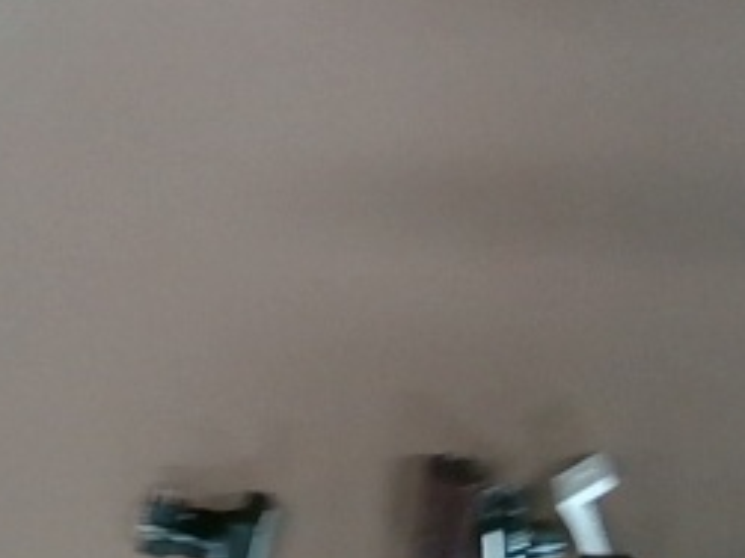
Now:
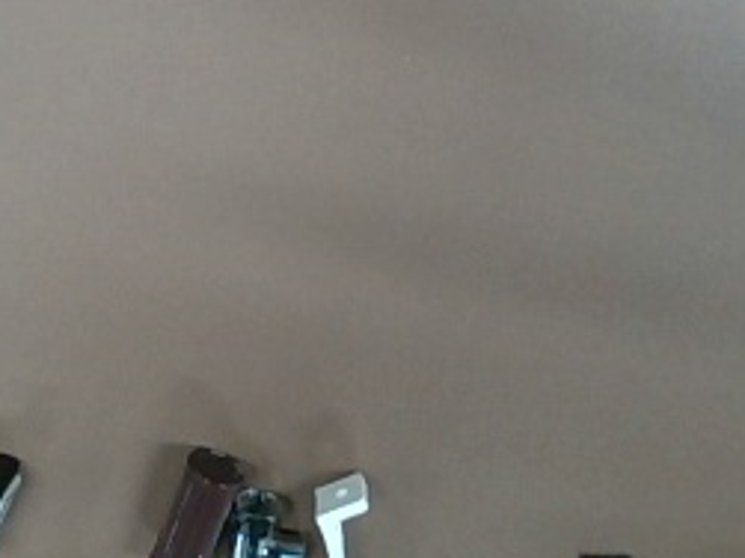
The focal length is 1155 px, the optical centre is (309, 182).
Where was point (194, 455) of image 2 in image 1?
[431, 463]
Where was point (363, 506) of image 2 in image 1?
[607, 485]
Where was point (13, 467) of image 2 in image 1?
[263, 502]
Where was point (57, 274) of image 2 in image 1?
[271, 314]
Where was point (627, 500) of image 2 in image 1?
out of view
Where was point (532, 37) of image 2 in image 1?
out of view
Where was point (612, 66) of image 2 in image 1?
out of view
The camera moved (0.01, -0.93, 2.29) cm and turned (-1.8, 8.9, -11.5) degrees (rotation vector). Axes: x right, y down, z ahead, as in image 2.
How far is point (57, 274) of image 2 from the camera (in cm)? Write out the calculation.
Match in image 1: (271, 314)
Lens distortion: small
Corrected for the turn = (271, 314) rotated by (1.8, -8.9, 11.5) degrees = (68, 251)
Parallax in y = 251 − 274 = -23 px
Pixels from centre = 251 − 182 = 69 px
Depth = (focal length × move down − pixels from centre × move ahead) ÷ parallax = (1155 × (-0.93) − 69 × 2.29) ÷ (-23) = (-1074.15 − 158.01) ÷ (-23) = -1232.16 ÷ (-23) = 53.6 cm
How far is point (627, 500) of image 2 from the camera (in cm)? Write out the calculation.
Match in image 1: out of view, so can't triangulate
Depth by eye ≈ 59.2 cm
